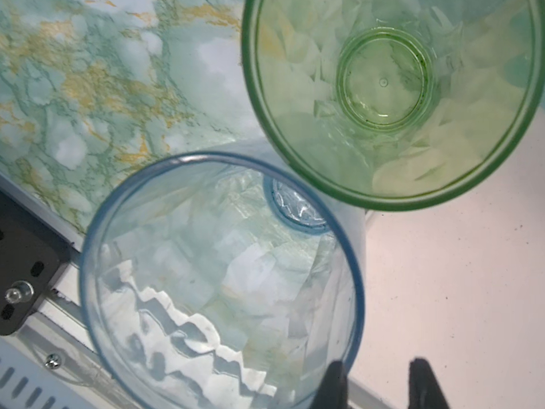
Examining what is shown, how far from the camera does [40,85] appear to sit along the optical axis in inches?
11.12

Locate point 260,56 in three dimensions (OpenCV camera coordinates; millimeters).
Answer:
(-3, -38, 108)

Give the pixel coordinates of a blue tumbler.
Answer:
[221, 298]

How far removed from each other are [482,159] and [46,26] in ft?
0.91

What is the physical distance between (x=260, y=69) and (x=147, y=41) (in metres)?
0.18

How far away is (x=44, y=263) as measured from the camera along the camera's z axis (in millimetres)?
299

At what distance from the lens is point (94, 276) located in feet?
0.43

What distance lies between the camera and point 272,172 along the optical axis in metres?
0.11

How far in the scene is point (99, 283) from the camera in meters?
0.13

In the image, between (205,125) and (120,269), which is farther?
(205,125)

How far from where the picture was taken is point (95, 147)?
0.927ft

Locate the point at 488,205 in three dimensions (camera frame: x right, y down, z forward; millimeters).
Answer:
(137, 2, 222)

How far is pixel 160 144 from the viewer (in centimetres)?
27.2

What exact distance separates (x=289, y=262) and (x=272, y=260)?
11mm

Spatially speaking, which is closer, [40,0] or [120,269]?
[120,269]

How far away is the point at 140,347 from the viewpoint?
135 mm

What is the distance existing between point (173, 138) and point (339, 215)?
181 millimetres

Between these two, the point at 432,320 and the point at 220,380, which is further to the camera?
the point at 432,320
